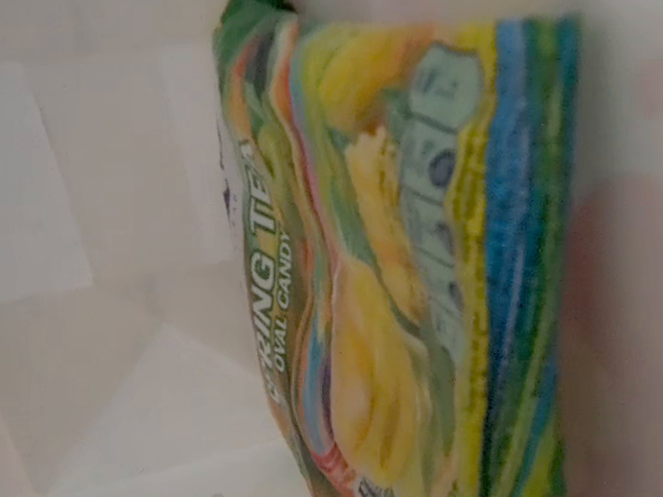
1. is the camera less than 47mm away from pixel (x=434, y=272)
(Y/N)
N
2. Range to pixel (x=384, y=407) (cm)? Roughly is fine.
11
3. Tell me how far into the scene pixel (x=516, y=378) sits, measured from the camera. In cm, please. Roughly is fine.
8
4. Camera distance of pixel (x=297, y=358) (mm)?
157
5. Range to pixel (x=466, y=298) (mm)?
81
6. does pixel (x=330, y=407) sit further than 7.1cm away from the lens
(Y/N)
Y
